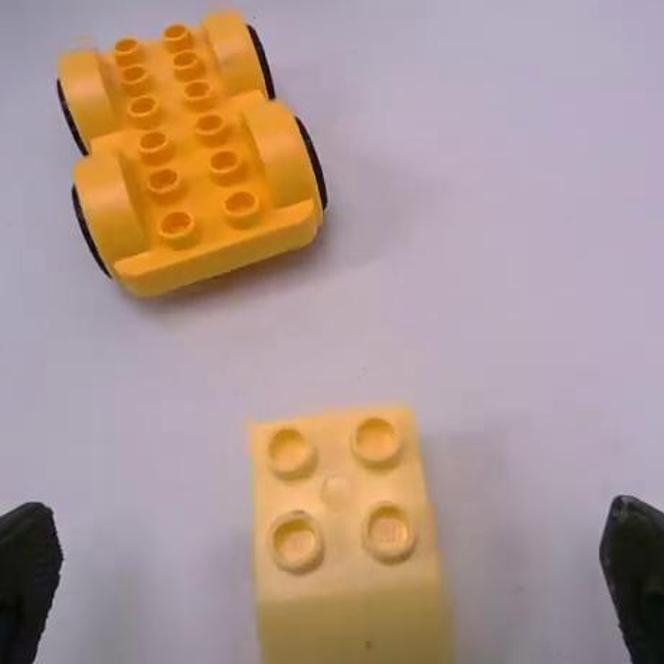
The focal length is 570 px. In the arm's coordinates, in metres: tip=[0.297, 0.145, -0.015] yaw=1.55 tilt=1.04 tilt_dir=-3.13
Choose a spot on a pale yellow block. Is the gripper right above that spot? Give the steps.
Pale yellow block: pixel (344, 493)
Spot straight below the gripper: (328, 532)
Error right in the picture ≈ 0.003 m
Error up in the picture ≈ 0.006 m
Picture right, in the arm's axes = (cos(yaw), sin(yaw)) = (cos(1.55), sin(1.55)) = (0.021, 1.000)
Picture up, in the arm's axes = (-sin(yaw), cos(yaw)) = (-1.000, 0.021)
Move = error right × picture right + error up × picture up = 0.003 × (0.021, 1.000) + 0.006 × (-1.000, 0.021) = (-0.006, 0.003) m
Goal = tip + move = (0.297, 0.145) + (-0.006, 0.003) = (0.291, 0.148) m
Distance to move = √((-0.006)² + 0.003²) = 0.007 m
Lined up (within 0.02 m)? 0.007 < 0.02, so yes
